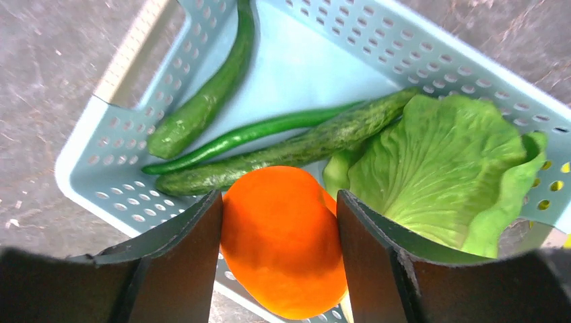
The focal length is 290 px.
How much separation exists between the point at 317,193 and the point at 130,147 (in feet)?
0.535

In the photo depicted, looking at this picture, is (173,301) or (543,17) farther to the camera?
(543,17)

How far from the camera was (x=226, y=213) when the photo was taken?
0.447 feet

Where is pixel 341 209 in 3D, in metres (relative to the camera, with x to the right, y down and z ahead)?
(0.026, 0.022, 0.134)

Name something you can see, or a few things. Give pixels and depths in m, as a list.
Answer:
- light-blue basket (101, 182): 0.207 m
- basket remain green lettuce (438, 168): 0.173 m

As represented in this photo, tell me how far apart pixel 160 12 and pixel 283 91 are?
0.115 m

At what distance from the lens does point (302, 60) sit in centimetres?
25.8

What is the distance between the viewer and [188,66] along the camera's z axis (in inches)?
9.52

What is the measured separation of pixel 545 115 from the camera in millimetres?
183

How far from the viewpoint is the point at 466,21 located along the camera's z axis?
0.841 feet

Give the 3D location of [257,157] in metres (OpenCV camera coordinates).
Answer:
(-0.021, -0.004, 0.235)

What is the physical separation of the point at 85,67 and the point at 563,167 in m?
0.385

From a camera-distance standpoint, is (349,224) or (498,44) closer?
(349,224)

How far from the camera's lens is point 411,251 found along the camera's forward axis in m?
0.073

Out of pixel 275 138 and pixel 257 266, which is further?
pixel 275 138

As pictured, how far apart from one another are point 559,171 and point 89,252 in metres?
0.382

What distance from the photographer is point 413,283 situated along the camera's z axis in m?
0.062

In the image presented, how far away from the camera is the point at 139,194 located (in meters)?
0.223
